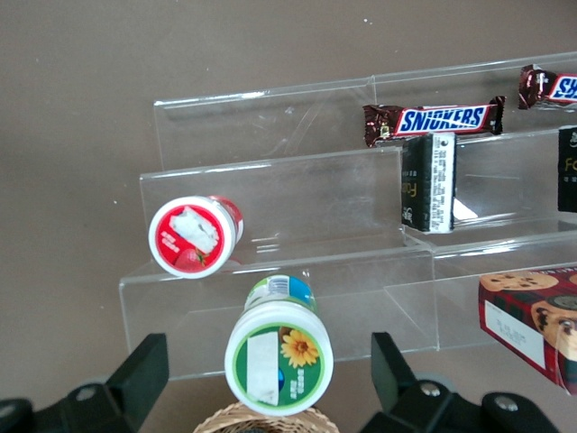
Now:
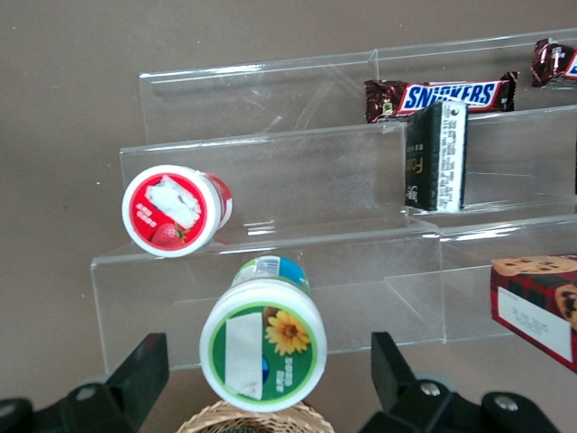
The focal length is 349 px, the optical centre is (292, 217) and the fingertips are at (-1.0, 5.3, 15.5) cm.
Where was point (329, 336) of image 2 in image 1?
[334, 346]
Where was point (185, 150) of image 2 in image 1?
[199, 175]
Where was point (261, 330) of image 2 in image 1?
[277, 346]
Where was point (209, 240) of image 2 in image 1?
[225, 261]
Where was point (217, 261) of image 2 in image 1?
[232, 279]
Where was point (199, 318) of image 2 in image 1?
[216, 331]
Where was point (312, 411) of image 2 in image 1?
[318, 413]
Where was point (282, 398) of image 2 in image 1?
[295, 403]
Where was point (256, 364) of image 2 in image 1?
[273, 376]
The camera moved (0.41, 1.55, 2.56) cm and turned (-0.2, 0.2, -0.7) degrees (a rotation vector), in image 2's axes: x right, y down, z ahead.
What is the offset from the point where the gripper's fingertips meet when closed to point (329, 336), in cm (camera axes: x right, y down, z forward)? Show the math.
Same point in image 1: (334, 346)
Lens distortion: small
Corrected for the turn = (334, 346) rotated by (0.2, -0.2, 0.7) degrees = (331, 345)
Shift in y = 345 - 336 = 9 px, too small to triangulate
Depth ≈ 23.6 cm
Right of the camera = (x - centre x) · depth / focal length = (329 - 292) · 23.6 / 349 = 2.5 cm
Down from the camera = (y - centre y) · depth / focal length = (336 - 217) · 23.6 / 349 = 8.0 cm
Offset = (right, down, depth) - fingertips = (2.5, 8.0, 23.6) - (-1.0, 5.3, 15.5) = (3.5, 2.7, 8.1) cm
Between the fingers? no
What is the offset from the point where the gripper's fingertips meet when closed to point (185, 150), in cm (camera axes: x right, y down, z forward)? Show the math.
Same point in image 1: (199, 175)
Lens distortion: small
Corrected for the turn = (199, 175) rotated by (0.2, -0.2, 0.7) degrees = (198, 173)
Shift in y = 173 - 150 = 23 px
Pixels from centre = 173 - 217 = -44 px
Depth = (focal length · move down - pixels from centre · move ahead) / shift = (349 · 1.55 - (-44) · 2.56) / 23 = (540.95 - (-112.64)) / 23 = 653.59 / 23 = 28.4 cm
Right of the camera = (x - centre x) · depth / focal length = (185 - 292) · 28.4 / 349 = -8.7 cm
Down from the camera = (y - centre y) · depth / focal length = (150 - 217) · 28.4 / 349 = -5.5 cm
Offset = (right, down, depth) - fingertips = (-8.7, -5.5, 28.4) - (-1.0, 5.3, 15.5) = (-7.7, -10.8, 12.9) cm
Between the fingers? no
